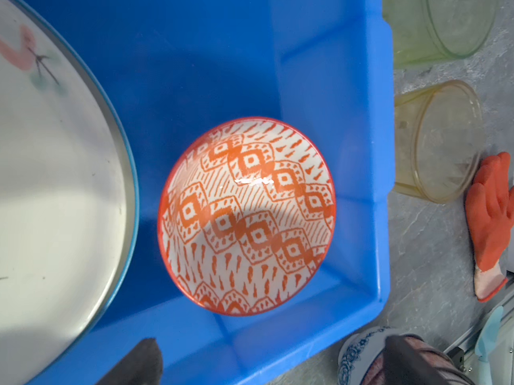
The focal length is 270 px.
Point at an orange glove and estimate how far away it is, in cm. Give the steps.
Pixel: (493, 204)
Endpoints: (475, 292), (505, 152)
Apparent size = √((505 - 475)² + (292 - 152)²) = 143 px
Real size ≈ 21.0 cm
Distance from the camera = focal length × real size / apparent size = 270 × 21.0 / 143 = 39.7 cm
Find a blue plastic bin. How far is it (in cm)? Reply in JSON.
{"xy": [202, 46], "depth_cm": 19.1}
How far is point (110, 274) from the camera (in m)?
0.143
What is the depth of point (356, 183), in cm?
16.9
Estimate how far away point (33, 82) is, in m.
0.124
